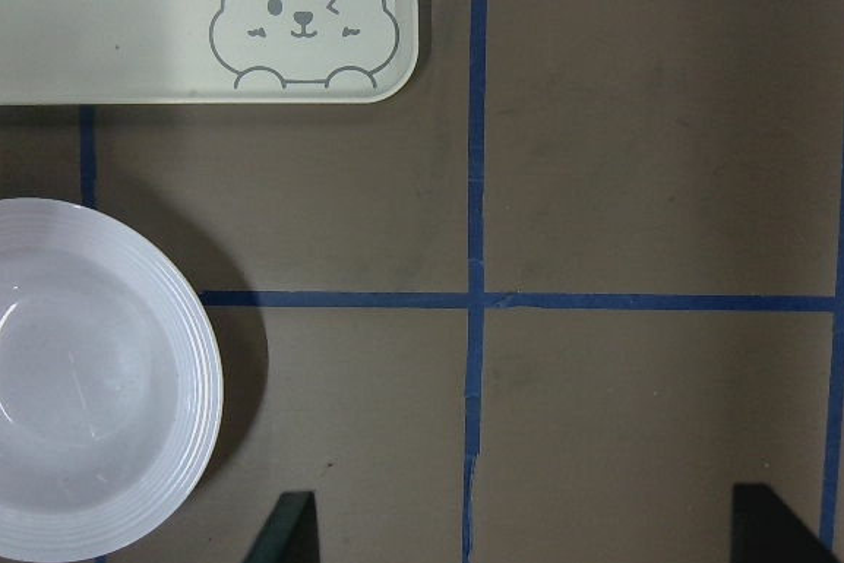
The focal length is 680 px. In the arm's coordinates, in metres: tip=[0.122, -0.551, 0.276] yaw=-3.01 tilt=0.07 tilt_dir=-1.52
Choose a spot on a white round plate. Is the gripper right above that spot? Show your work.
White round plate: pixel (110, 373)
Where the gripper would land: (488, 338)
Offset right in the picture ≈ -0.237 m
Offset up in the picture ≈ -0.016 m
Picture right, in the arm's axes = (cos(yaw), sin(yaw)) = (cos(-3.01), sin(-3.01)) = (-0.991, -0.131)
Picture up, in the arm's axes = (-sin(yaw), cos(yaw)) = (0.131, -0.991)
Move = offset right × picture right + offset up × picture up = -0.237 × (-0.991, -0.131) + (-0.016) × (0.131, -0.991) = (0.233, 0.047) m
New position = tip + move = (0.122, -0.551) + (0.233, 0.047) = (0.355, -0.504) m
Length of the move = √(0.233² + 0.047²) = 0.238 m
Lined up (within 0.02 m)? 0.238 ≥ 0.02, so no
